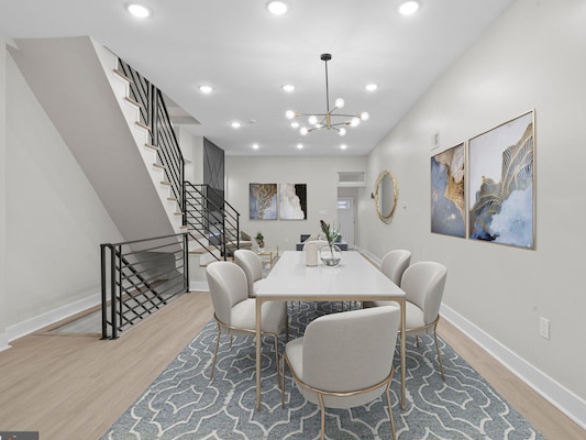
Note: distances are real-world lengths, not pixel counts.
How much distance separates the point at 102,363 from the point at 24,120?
8.71 ft

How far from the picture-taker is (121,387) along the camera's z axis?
2133 millimetres

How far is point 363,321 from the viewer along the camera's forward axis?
1.19 m

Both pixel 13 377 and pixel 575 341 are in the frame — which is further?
pixel 13 377

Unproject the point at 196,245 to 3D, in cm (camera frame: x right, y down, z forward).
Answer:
(-169, 46, 543)

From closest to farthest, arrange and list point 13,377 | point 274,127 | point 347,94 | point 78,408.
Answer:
point 78,408
point 13,377
point 347,94
point 274,127

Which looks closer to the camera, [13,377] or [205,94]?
[13,377]

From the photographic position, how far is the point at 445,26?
8.01 ft

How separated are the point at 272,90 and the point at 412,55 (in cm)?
178

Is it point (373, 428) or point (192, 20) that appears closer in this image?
point (373, 428)

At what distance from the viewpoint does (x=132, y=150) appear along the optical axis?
141 inches

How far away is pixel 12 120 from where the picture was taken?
3.21 m

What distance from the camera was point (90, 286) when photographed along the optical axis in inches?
167

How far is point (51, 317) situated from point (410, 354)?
3.85 meters

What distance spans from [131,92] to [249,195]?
16.1 feet

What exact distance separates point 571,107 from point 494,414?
1.87 meters

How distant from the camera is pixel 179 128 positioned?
5.82 meters

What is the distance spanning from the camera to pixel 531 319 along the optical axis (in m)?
1.96

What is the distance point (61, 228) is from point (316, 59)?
3554mm

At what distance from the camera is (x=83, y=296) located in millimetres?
4101

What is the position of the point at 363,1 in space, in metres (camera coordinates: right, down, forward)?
(0.54, -1.64, 2.21)

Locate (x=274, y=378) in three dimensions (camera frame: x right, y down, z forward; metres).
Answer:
(-0.13, 1.15, 2.15)

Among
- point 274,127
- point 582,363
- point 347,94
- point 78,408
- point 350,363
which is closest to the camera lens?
point 350,363
